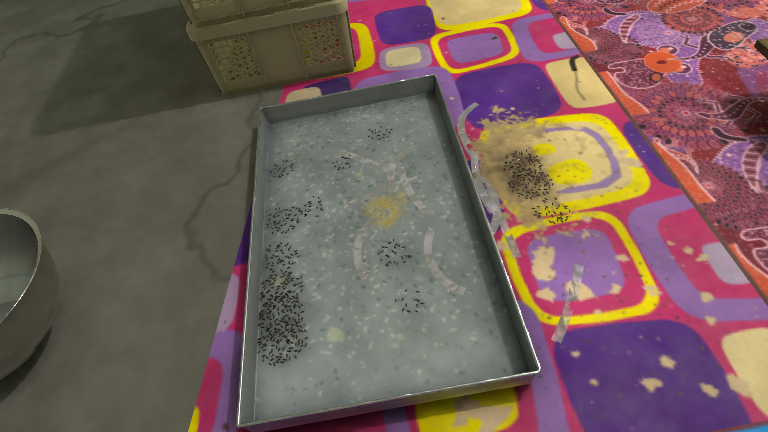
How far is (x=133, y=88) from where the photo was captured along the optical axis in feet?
3.383

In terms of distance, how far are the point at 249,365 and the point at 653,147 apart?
63.6cm

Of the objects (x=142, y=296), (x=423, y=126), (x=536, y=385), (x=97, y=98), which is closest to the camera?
(x=536, y=385)

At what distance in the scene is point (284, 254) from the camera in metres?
0.674

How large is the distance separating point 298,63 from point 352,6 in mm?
303

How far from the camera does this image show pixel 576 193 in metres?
0.677

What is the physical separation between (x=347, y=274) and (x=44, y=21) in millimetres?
1280

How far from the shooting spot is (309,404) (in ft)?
1.745

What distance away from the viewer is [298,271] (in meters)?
0.652

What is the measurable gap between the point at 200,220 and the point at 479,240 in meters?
0.423

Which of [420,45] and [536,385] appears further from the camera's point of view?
[420,45]

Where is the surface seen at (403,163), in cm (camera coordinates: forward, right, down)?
(76.0, 3.1, -8.2)

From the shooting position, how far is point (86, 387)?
1.927 ft

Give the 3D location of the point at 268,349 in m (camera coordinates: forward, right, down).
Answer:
(0.582, -0.139, 0.161)

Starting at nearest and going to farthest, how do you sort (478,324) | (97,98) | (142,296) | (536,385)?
(536,385)
(478,324)
(142,296)
(97,98)

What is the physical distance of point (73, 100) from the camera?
103.3 centimetres

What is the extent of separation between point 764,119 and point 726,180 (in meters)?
0.153

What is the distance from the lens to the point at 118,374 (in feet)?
1.945

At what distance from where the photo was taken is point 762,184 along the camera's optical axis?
0.643m

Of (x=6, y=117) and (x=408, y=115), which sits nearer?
(x=408, y=115)

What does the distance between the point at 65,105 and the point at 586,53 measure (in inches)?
41.61

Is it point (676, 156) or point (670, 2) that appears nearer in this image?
point (676, 156)

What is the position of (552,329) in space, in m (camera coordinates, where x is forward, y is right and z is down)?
(0.553, 0.193, 0.130)
